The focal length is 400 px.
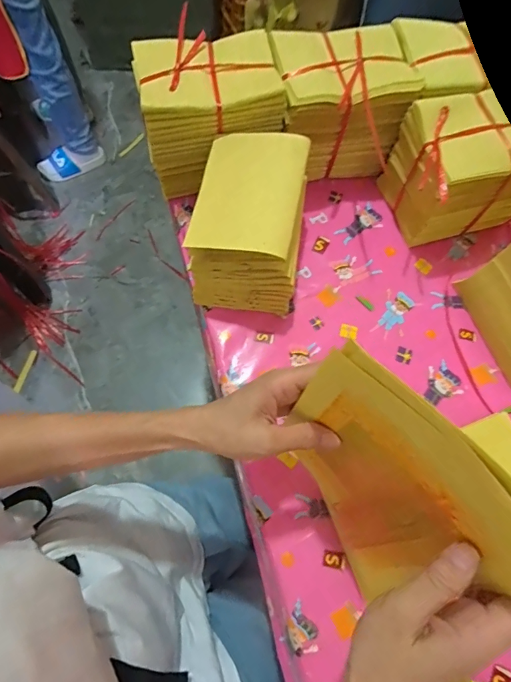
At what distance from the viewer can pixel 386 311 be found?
0.514 metres

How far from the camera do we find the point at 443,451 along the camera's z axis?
0.714ft

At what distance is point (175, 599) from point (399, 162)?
61.6cm

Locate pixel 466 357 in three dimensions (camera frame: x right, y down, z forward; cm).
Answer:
(26.0, 2.0, 49.5)

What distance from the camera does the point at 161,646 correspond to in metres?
0.415

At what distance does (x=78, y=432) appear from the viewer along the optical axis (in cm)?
32.3

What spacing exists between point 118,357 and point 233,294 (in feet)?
2.797

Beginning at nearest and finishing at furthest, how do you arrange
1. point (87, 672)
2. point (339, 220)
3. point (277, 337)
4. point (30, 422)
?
point (87, 672) → point (30, 422) → point (277, 337) → point (339, 220)

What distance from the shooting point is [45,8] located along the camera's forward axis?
1.038 metres

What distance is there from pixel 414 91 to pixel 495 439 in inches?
15.92

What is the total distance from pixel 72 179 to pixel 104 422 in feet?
4.526

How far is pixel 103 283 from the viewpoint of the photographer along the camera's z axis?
132.1 centimetres

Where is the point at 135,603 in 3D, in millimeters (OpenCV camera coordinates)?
(-125, 272, 417)

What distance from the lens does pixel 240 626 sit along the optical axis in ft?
1.729

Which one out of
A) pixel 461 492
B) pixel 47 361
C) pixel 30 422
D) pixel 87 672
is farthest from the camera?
pixel 47 361

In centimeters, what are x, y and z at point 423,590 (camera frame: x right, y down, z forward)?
(9.9, 14.8, 23.8)

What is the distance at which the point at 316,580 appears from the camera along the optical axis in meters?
0.393

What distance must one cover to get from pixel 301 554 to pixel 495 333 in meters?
0.346

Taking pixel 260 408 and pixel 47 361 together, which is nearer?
pixel 260 408

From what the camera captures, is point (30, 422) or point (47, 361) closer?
point (30, 422)

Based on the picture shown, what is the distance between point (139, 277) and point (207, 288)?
93.5 centimetres

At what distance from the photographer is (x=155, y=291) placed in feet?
4.352

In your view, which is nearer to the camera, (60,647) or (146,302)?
(60,647)
